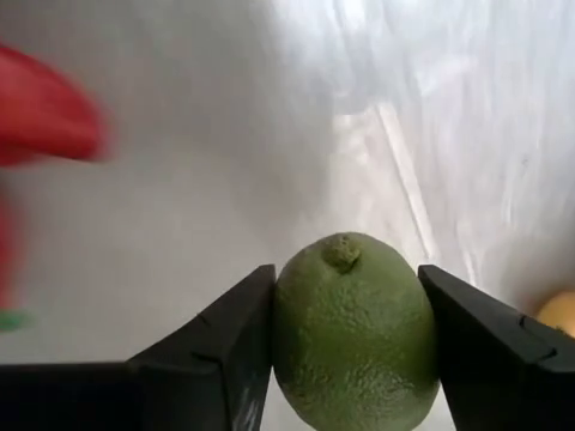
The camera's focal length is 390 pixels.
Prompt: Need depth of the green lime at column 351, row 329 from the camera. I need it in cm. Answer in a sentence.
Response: The green lime at column 351, row 329 is at a depth of 7.8cm.

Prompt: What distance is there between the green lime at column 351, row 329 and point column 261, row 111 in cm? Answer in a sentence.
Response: Going straight from the green lime at column 351, row 329 to point column 261, row 111 covers 9.2cm.

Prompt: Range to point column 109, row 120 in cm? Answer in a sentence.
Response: The distance between the camera and point column 109, row 120 comes out to 13.6cm.

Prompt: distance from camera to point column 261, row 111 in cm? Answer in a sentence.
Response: Point column 261, row 111 has a depth from the camera of 14.3cm.

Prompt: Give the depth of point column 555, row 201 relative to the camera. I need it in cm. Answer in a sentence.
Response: The distance between the lens and point column 555, row 201 is 18.8cm.

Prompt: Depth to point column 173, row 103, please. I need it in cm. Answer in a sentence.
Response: The z-distance from the camera to point column 173, row 103 is 13.6cm.

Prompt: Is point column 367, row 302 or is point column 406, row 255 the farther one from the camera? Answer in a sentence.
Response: Ranking point column 367, row 302 and point column 406, row 255 by depth, the farther comes out as point column 406, row 255.

